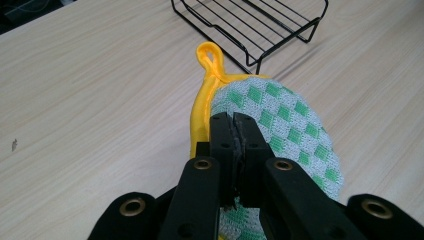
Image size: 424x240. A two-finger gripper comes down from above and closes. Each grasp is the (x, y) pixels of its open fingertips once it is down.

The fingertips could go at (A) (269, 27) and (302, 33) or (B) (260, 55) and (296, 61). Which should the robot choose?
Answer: B

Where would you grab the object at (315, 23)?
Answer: [[276, 42], [304, 56]]

